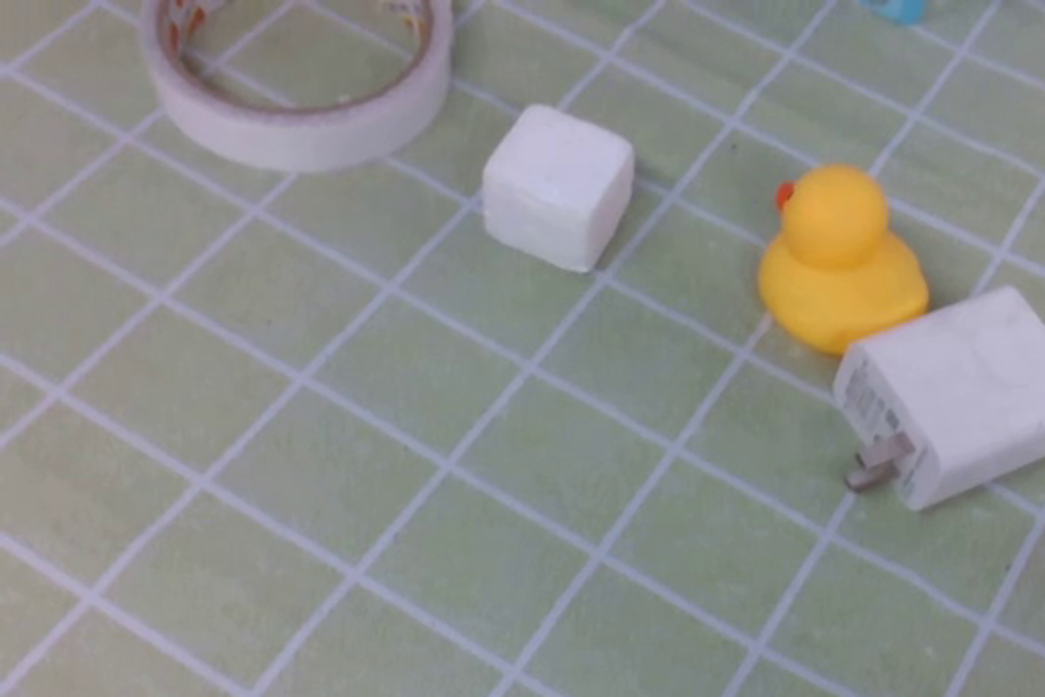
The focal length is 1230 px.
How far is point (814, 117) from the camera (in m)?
0.433
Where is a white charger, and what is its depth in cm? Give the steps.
Pixel: (966, 393)
Edges: (921, 319), (989, 479)
Apparent size = √((989 − 921)² + (479 − 319)²) = 174 px
Actual size ≈ 4.9 cm
Distance from the camera = focal length × actual size / apparent size = 1230 × 4.9 / 174 = 34.6 cm
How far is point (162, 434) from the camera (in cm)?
34.2
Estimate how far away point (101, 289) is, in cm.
36.3
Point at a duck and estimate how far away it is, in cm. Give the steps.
Pixel: (843, 276)
Edges: (761, 295), (889, 231)
Apparent size = √((889 − 761)² + (295 − 231)²) = 143 px
Actual size ≈ 4.2 cm
Distance from the camera = focal length × actual size / apparent size = 1230 × 4.2 / 143 = 36.1 cm
